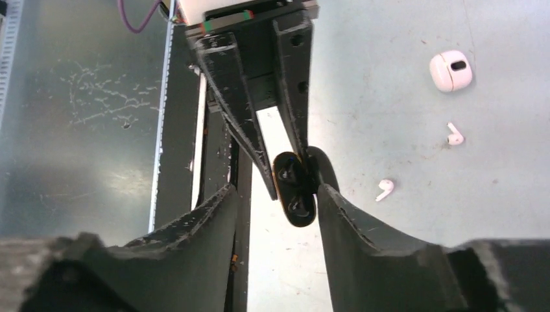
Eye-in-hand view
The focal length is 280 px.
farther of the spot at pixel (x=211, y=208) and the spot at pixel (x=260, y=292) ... the spot at pixel (x=260, y=292)
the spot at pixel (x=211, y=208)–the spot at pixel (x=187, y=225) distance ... 1.6 centimeters
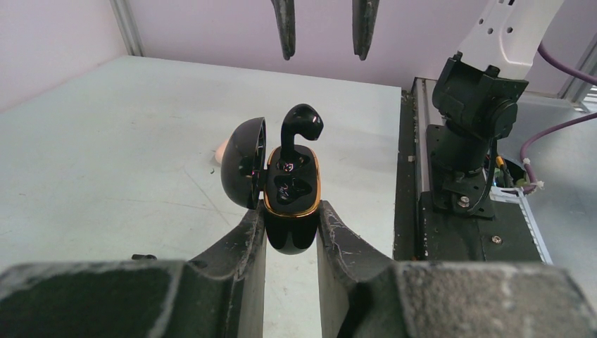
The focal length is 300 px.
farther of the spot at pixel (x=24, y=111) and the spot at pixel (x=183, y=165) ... the spot at pixel (x=24, y=111)
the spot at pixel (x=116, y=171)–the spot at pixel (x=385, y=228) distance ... 37.3 centimeters
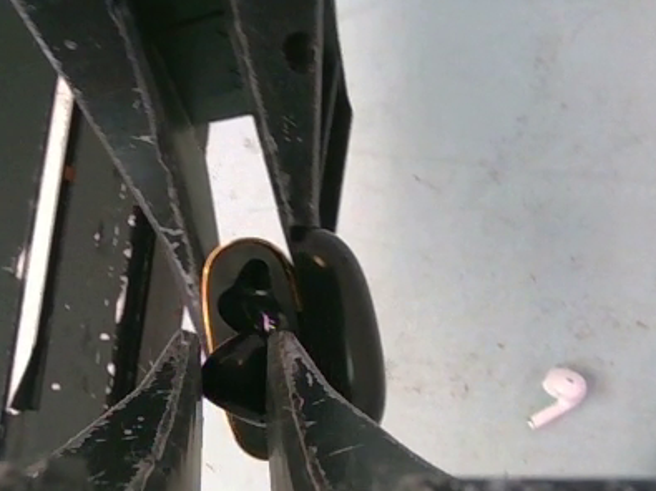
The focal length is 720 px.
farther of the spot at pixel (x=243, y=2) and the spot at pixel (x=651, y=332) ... the spot at pixel (x=651, y=332)
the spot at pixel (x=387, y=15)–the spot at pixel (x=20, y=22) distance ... 21.2 centimeters
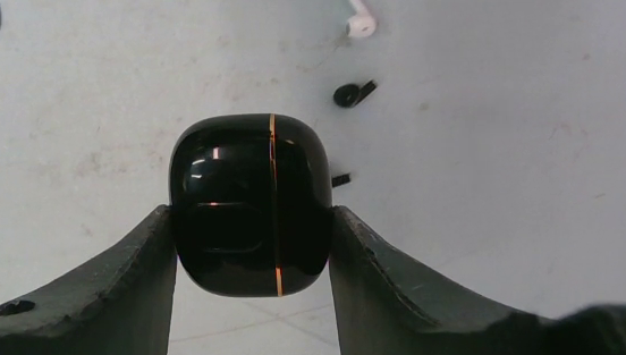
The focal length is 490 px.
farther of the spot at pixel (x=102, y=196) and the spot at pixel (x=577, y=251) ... the spot at pixel (x=577, y=251)
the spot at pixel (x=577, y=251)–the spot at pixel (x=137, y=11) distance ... 35.9 centimeters
